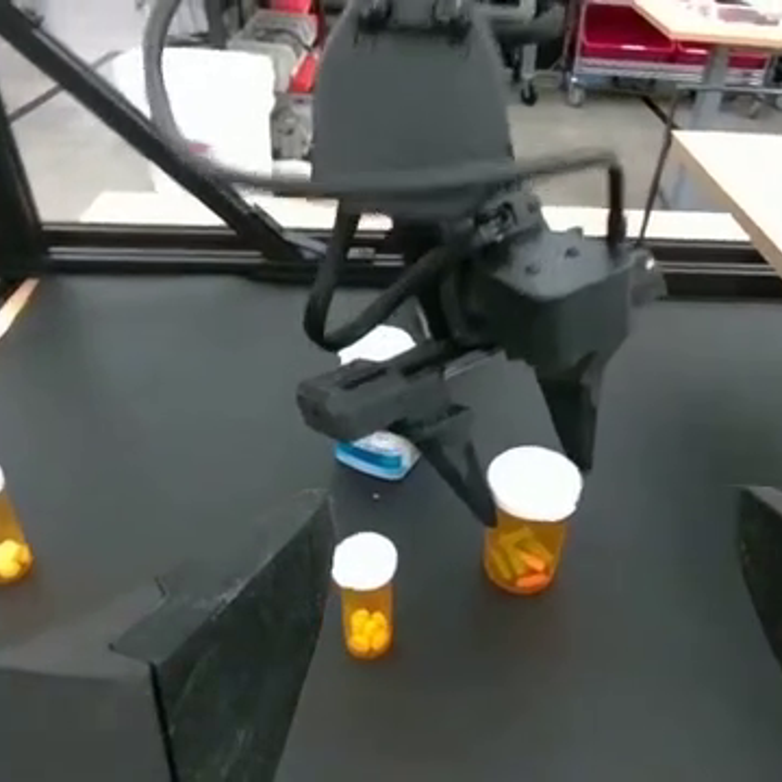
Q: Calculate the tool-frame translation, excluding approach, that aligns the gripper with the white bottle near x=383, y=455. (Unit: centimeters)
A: left: 6.0 centimeters; down: 12.4 centimeters
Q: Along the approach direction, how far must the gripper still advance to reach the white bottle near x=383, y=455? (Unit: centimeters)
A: approximately 28.0 centimeters
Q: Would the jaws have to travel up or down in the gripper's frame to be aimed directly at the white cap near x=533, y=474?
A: down
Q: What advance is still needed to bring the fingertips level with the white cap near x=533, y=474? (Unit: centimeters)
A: approximately 21.3 centimeters
